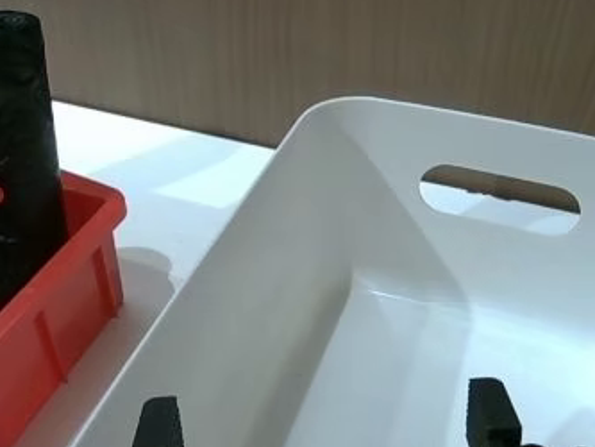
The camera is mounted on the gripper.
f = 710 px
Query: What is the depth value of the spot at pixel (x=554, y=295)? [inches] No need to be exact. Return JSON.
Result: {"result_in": 14}
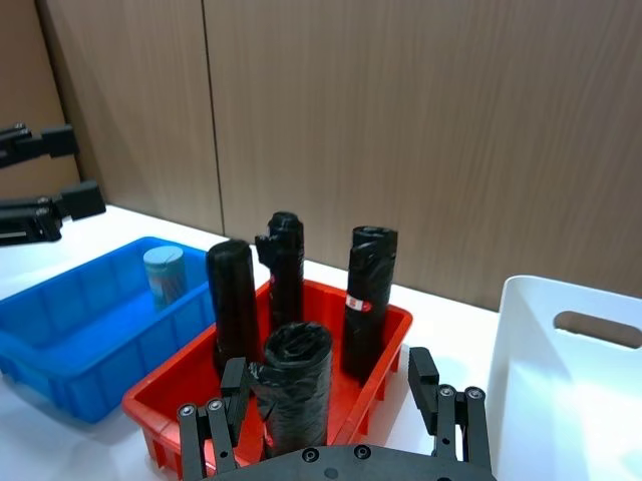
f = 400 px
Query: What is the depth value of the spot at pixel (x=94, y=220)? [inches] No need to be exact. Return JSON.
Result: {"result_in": 32}
